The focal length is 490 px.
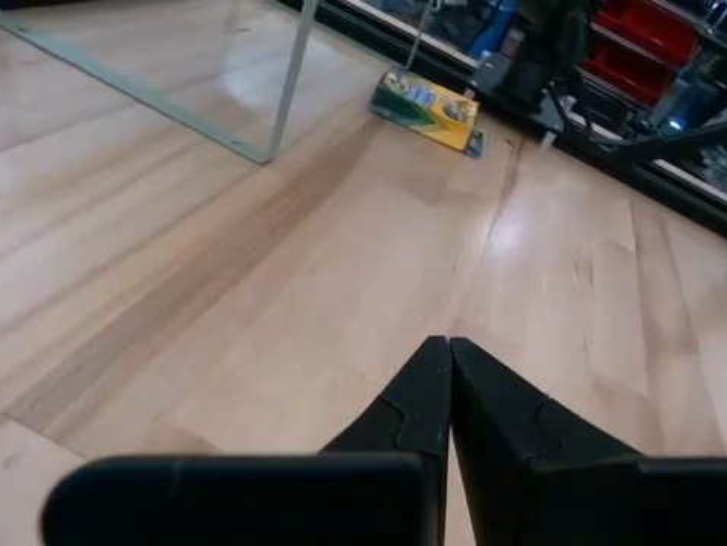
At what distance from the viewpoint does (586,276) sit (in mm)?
377

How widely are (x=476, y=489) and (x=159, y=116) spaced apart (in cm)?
34.0

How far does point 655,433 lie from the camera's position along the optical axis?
272 mm

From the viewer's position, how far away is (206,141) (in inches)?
13.45

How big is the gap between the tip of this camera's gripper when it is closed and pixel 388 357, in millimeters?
145

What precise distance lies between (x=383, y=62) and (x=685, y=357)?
44.6 centimetres

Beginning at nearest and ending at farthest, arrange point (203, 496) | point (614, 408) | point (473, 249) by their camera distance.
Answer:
point (203, 496) → point (614, 408) → point (473, 249)

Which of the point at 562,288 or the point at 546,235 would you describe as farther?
the point at 546,235

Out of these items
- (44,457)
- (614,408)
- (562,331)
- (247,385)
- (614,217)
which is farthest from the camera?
(614,217)

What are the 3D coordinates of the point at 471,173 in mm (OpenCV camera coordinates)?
(99, -90, 441)

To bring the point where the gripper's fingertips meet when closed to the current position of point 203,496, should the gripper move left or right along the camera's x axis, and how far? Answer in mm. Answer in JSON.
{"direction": "left", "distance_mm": 31}

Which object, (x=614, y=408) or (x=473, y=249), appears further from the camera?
(x=473, y=249)

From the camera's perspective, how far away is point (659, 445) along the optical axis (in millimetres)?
266

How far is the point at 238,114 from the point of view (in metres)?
0.381

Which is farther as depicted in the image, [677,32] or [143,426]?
[677,32]

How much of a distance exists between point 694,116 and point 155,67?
3.725 metres

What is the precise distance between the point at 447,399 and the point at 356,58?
549 mm

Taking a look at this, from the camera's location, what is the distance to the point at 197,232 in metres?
0.275

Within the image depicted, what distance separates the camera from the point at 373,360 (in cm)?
24.7

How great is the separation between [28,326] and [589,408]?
0.277 metres

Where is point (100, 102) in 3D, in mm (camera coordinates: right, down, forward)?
(-171, -111, 335)

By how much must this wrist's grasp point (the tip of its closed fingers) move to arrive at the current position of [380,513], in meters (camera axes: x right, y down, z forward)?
(-0.018, -0.003, -0.073)

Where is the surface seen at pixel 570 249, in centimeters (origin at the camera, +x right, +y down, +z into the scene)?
(17.4, -2.0, 39.9)

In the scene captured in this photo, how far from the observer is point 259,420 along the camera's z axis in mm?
205

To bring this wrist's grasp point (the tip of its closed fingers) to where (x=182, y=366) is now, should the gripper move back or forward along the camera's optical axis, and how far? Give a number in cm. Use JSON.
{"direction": "forward", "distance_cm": 10.5}

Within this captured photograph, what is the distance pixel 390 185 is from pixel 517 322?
0.473ft

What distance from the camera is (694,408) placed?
299 millimetres
